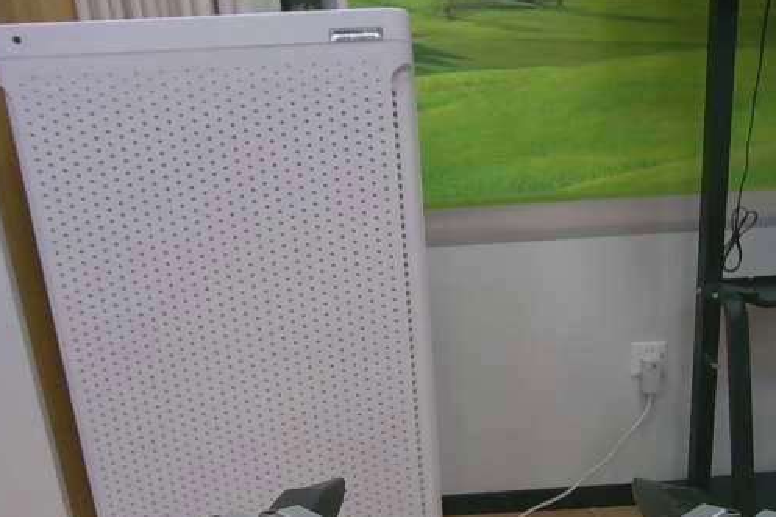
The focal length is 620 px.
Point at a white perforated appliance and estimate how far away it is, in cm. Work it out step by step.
Location: (222, 172)
Endpoints: (62, 345), (426, 321)
Apparent size = sqrt((426 - 62)^2 + (345 - 321)^2) = 365 px
True size: about 54.2 cm
Depth = focal length * true size / apparent size = 620 * 54.2 / 365 = 92.1 cm
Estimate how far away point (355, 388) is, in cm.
94.5
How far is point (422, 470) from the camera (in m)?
0.99
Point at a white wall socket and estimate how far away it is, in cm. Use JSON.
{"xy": [645, 349], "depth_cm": 149.2}
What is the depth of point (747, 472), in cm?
122.8
